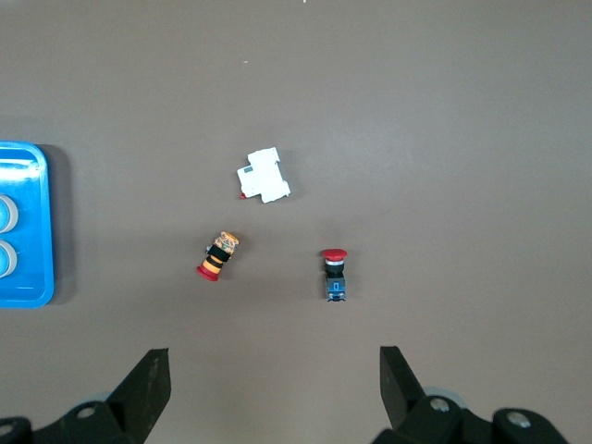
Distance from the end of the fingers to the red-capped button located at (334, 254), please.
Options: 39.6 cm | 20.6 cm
39.6 cm
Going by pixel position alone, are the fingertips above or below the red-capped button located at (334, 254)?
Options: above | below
below
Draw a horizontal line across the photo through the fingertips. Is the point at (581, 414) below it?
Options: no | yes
yes
